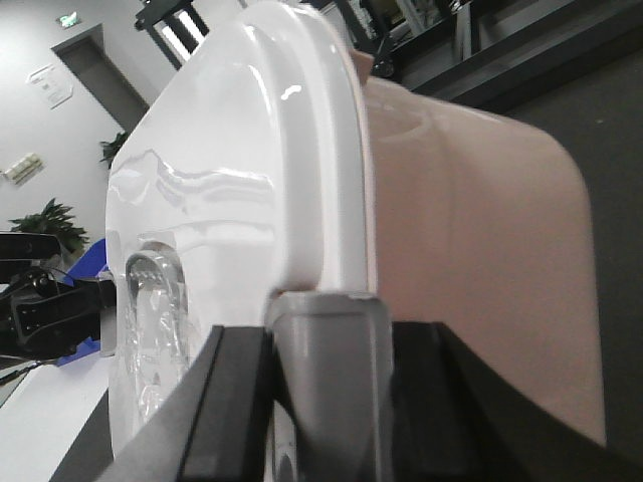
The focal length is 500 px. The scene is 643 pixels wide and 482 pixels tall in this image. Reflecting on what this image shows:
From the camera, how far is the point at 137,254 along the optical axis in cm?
21.0

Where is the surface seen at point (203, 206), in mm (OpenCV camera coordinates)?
(-36, -7, 162)

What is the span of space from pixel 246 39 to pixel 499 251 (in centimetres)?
9.8

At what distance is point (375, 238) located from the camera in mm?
113

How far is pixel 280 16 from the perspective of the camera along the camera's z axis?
0.454 feet

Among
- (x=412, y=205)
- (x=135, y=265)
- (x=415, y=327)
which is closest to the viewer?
(x=415, y=327)

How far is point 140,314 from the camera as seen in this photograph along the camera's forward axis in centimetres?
21.6

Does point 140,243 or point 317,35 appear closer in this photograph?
point 317,35

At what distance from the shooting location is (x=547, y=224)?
0.572 feet

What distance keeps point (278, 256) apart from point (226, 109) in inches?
2.28

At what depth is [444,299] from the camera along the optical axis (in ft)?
0.459

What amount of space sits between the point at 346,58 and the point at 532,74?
3.003 feet

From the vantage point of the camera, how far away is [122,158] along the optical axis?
0.257 m

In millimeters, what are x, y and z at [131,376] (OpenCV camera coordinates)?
(-84, 68, 230)

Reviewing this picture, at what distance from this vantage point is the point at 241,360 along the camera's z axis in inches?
3.57

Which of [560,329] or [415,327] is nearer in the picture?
[415,327]

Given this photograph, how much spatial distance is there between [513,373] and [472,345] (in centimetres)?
2.2

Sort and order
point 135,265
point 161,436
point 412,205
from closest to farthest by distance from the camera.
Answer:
point 161,436, point 412,205, point 135,265

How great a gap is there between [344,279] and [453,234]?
0.147 feet

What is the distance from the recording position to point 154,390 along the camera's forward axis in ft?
0.667

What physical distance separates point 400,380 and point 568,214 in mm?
126

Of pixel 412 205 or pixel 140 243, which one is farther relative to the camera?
pixel 140 243

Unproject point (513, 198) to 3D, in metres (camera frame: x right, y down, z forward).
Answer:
(0.065, -0.009, 0.165)
